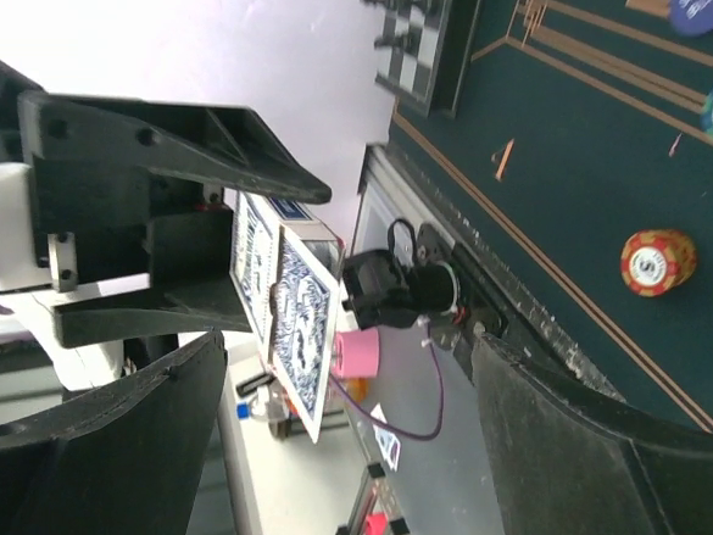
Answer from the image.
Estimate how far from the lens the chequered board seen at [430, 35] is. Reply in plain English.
About 0.529 m from the camera.

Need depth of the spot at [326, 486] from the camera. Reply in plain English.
Looks like 2.272 m.

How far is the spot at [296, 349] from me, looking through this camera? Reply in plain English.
About 0.181 m.

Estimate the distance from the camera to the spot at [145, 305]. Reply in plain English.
Its depth is about 0.237 m.

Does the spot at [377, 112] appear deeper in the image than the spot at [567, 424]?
yes

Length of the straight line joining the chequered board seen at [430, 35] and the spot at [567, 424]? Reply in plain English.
Straight line: 0.530 m.

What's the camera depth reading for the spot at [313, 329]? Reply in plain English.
Roughly 0.164 m from the viewpoint.

